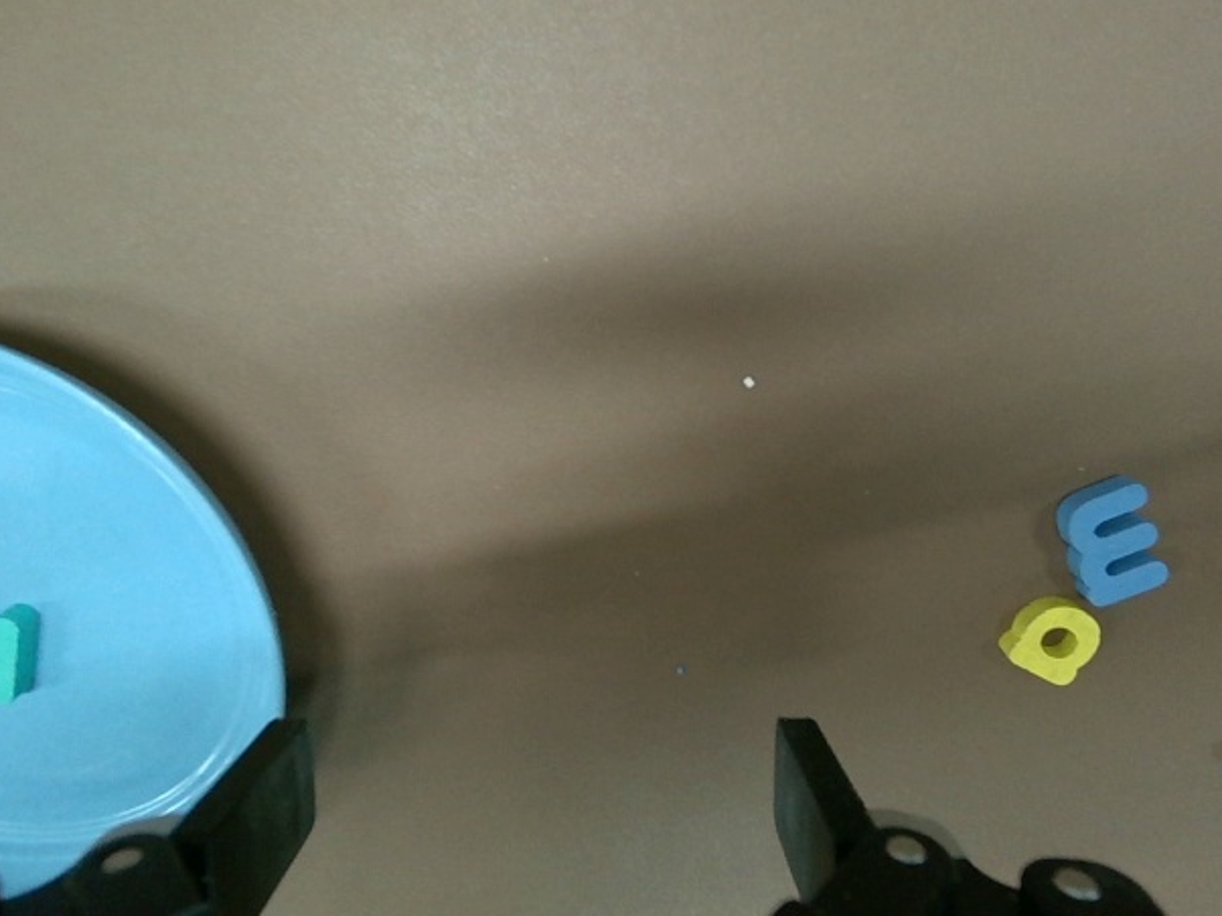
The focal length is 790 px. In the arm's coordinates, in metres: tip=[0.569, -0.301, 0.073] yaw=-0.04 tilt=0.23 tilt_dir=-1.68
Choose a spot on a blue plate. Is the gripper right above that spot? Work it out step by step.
Blue plate: pixel (73, 519)
Going straight down, the gripper lands at: (565, 563)
Gap right in the image ≈ -0.143 m
Gap up in the image ≈ 0.019 m
Image right, in the arm's axes = (cos(yaw), sin(yaw)) = (cos(-0.04), sin(-0.04)) = (0.999, -0.040)
Image up, in the arm's axes = (-sin(yaw), cos(yaw)) = (0.040, 0.999)
Move = gap right × image right + gap up × image up = -0.143 × (0.999, -0.040) + 0.019 × (0.040, 0.999) = (-0.142, 0.025) m
Goal = tip + move = (0.569, -0.301) + (-0.142, 0.025) = (0.427, -0.276) m
Length of the move = √((-0.142)² + 0.025²) = 0.144 m
Lined up (within 0.02 m)? 0.144 ≥ 0.02, so no
